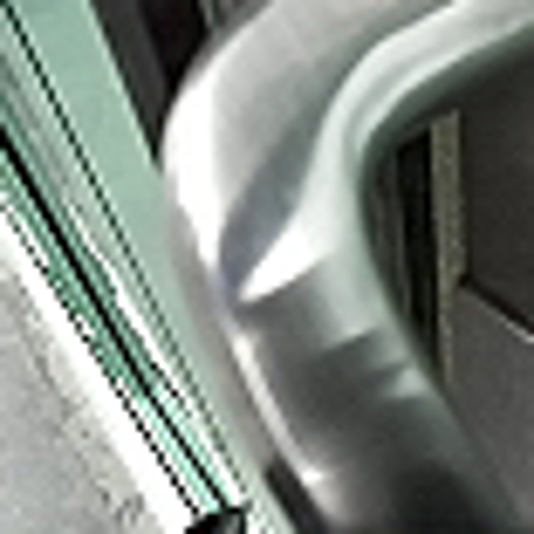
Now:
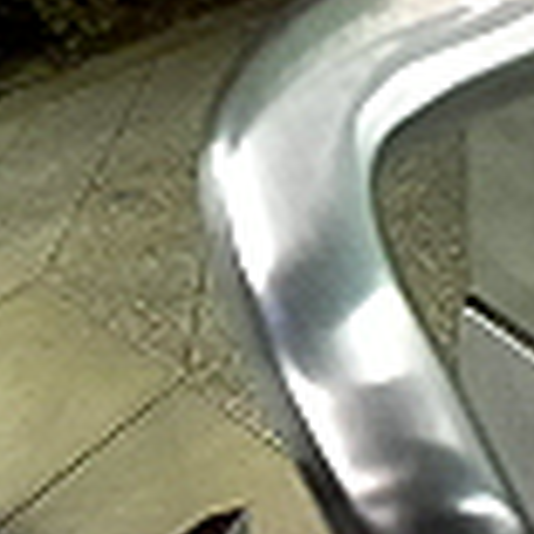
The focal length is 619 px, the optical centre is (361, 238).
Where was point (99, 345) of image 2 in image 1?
hidden
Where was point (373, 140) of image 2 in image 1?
moved
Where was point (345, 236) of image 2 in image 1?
moved
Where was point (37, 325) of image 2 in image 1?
hidden
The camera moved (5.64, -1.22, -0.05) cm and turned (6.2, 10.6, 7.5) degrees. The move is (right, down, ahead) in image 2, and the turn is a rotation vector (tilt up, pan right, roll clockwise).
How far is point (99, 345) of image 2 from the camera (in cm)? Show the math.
Same point in image 1: hidden, so can't triangulate
Estimated depth ≈ 137.5 cm
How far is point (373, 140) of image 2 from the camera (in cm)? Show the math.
Same point in image 1: it moved, so can't triangulate
Estimated depth ≈ 11.3 cm
